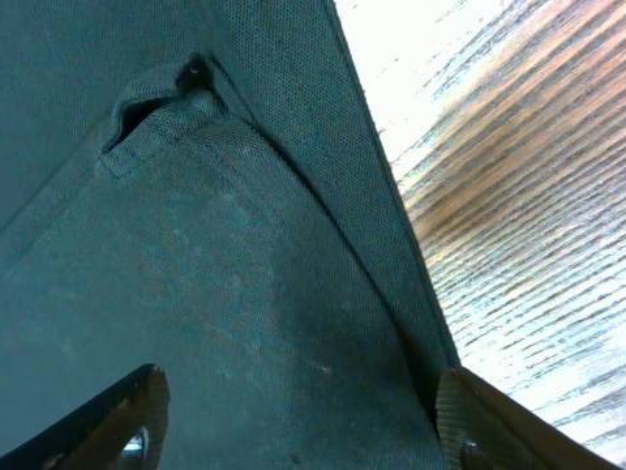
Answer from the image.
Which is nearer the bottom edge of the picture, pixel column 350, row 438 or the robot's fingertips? pixel column 350, row 438
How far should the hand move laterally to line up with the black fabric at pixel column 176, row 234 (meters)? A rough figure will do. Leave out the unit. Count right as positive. -0.05
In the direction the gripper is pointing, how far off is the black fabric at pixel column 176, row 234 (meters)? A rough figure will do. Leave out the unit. 0.07
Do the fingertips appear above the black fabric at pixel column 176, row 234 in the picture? no
